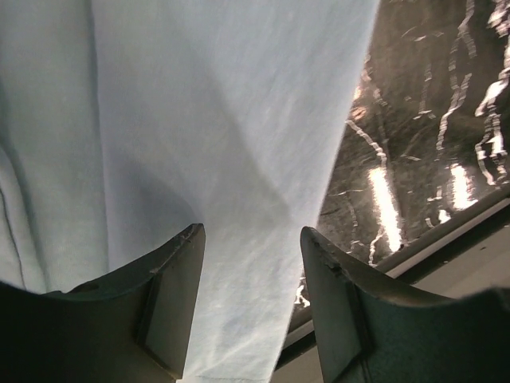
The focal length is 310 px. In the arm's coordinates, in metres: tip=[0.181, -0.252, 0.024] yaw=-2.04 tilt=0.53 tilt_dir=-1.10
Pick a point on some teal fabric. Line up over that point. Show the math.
Teal fabric: pixel (156, 117)
Where the gripper would land: (241, 217)
Offset right in the image: about -0.037 m
Offset up in the image: about 0.054 m
Image right, in the arm's axes = (cos(yaw), sin(yaw)) = (cos(-2.04), sin(-2.04)) = (-0.452, -0.892)
Image up, in the arm's axes = (-sin(yaw), cos(yaw)) = (0.892, -0.452)
Move = offset right * image right + offset up * image up = -0.037 * (-0.452, -0.892) + 0.054 * (0.892, -0.452) = (0.065, 0.009) m
New position = tip + move = (0.181, -0.252) + (0.065, 0.009) = (0.246, -0.243) m
Length of the move = sqrt(0.065^2 + 0.009^2) = 0.066 m
Lined up before the move (within 0.02 m)? 0.066 >= 0.02, so no
